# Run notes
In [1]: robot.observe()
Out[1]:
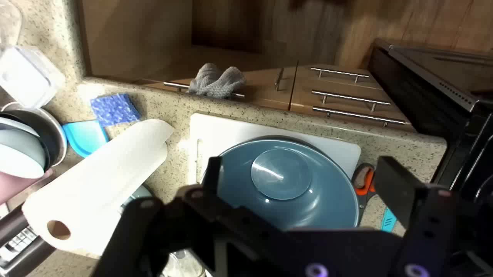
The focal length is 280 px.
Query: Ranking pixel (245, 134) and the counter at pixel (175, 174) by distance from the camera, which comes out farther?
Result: the counter at pixel (175, 174)
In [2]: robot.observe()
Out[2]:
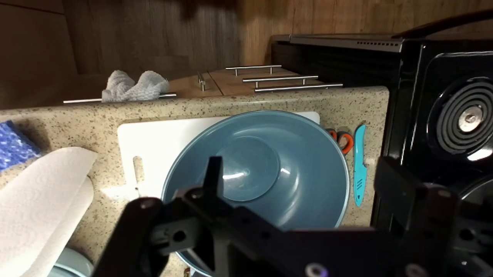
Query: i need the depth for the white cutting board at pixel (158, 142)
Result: 49.4 cm
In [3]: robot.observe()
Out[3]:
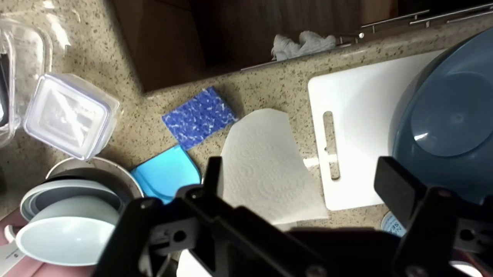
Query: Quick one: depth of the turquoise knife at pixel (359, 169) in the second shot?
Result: 60.6 cm
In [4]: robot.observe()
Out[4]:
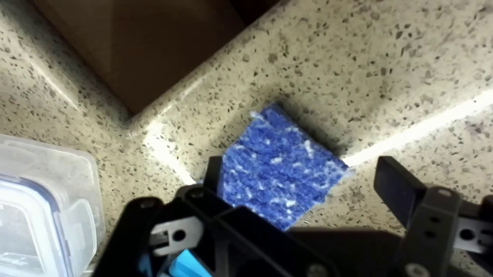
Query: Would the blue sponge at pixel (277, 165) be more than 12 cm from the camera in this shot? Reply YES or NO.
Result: YES
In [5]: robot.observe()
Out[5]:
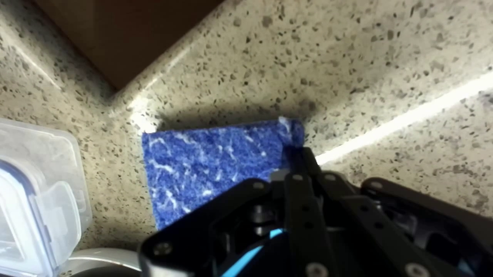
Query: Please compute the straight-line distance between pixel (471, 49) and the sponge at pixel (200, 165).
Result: 15.6 cm
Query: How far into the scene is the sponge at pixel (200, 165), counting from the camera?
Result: 17.0 cm
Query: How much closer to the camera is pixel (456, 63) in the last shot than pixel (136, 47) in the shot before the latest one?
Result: 18.1 cm
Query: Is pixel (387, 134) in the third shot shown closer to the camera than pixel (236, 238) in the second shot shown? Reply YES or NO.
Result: NO
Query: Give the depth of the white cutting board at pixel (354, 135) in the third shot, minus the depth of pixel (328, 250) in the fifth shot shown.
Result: 38.8 cm
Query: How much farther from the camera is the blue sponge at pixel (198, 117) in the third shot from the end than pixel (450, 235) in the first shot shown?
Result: 35.8 cm
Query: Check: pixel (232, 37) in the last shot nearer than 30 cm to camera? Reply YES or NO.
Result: YES
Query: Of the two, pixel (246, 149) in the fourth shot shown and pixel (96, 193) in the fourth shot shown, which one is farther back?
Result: pixel (96, 193) in the fourth shot shown
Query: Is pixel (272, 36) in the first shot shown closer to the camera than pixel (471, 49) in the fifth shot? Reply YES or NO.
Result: NO
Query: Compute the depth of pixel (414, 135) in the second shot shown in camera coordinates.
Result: 54.6 cm
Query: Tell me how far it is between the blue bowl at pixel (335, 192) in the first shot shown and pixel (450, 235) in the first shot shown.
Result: 47.7 cm
